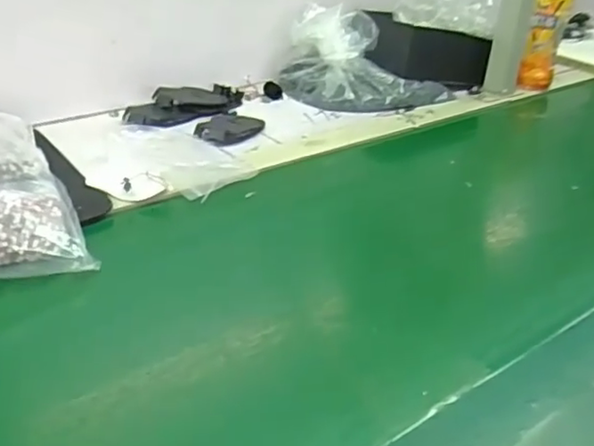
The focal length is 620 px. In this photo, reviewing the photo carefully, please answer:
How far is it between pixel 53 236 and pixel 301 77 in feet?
1.870

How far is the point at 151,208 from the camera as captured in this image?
2.330 ft

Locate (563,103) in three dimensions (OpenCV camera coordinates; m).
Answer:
(0.642, -0.288, 1.490)

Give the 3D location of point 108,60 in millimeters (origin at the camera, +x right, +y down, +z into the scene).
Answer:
(-307, -264, 1001)

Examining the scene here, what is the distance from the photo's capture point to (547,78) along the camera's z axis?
1.107 m

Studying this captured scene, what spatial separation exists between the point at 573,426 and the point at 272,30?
84.1 cm

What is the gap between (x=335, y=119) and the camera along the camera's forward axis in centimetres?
96.2

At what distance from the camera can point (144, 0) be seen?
100.1 cm

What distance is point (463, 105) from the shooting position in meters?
1.040

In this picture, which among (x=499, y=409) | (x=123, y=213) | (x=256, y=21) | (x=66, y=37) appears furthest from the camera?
(x=256, y=21)

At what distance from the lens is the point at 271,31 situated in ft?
3.547

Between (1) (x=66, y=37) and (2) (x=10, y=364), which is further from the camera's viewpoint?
(1) (x=66, y=37)

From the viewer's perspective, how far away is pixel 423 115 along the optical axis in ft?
3.201

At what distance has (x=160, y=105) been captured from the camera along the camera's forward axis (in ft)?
3.054

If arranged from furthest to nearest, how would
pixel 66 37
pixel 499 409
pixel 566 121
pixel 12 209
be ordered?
pixel 566 121
pixel 66 37
pixel 12 209
pixel 499 409

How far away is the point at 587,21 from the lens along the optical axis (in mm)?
1619

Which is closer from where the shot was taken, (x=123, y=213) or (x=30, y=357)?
(x=30, y=357)

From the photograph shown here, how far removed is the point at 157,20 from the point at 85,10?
11.5 centimetres

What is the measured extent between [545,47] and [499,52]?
10.1 cm

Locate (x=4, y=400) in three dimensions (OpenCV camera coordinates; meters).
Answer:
(-0.286, 0.173, 0.600)

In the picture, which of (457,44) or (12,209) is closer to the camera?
(12,209)

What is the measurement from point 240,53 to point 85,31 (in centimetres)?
26.0

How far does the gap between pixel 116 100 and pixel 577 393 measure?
82.6 centimetres
